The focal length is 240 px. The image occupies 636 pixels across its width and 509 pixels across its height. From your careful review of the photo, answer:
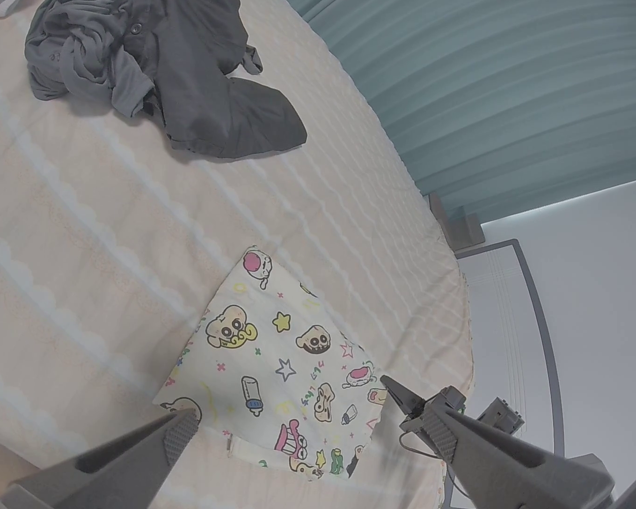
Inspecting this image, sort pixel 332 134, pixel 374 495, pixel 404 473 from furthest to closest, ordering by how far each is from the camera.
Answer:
pixel 332 134, pixel 404 473, pixel 374 495

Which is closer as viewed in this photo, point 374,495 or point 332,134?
point 374,495

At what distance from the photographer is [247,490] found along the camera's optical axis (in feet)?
0.60

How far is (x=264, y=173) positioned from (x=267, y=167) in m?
0.02

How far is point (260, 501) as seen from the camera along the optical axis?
18.7 centimetres

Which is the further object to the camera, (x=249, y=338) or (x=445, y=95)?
(x=445, y=95)

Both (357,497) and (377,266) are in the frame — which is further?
(377,266)

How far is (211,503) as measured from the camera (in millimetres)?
153

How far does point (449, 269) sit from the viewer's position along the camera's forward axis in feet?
3.13

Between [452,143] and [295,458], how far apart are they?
172.6 cm

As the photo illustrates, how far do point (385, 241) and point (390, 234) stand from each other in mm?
56

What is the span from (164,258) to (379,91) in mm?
1565

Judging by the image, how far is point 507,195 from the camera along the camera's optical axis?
144.3 cm

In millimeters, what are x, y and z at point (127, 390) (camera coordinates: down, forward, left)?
(107, 147, 160)

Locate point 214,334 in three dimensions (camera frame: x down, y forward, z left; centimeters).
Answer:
(6.9, 19.7, 9.3)

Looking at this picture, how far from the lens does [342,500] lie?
0.27m

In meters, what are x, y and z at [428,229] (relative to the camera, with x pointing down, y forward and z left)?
(-0.130, 1.133, -0.538)

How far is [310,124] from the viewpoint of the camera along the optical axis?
0.55 metres

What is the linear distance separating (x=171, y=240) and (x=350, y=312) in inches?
12.29

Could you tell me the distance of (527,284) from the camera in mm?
1050

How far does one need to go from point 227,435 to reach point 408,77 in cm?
169.9

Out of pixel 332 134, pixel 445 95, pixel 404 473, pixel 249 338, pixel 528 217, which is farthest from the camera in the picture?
pixel 528 217

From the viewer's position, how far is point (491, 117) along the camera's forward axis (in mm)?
1181
